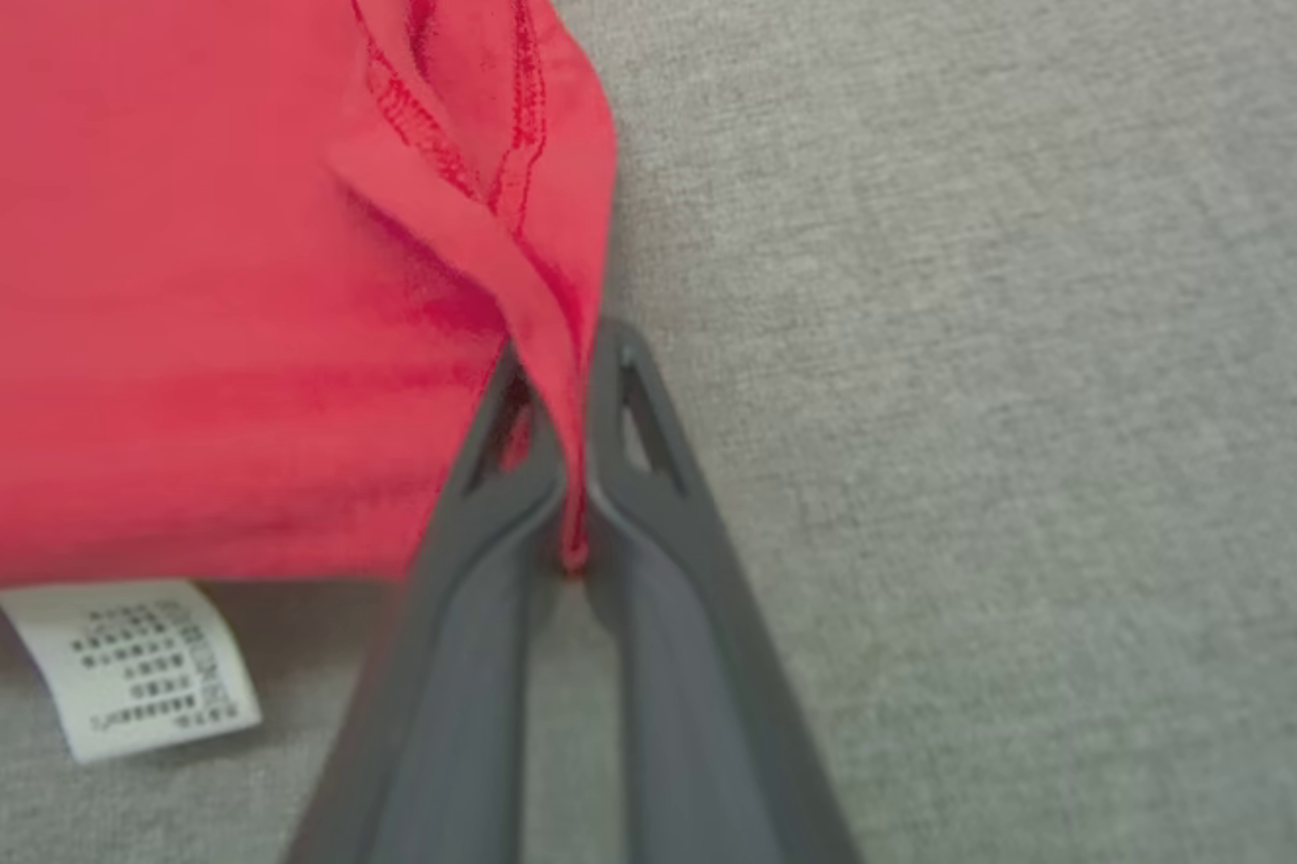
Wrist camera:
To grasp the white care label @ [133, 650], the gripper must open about 1.0 inches.
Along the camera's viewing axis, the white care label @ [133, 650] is 5.0 inches out.
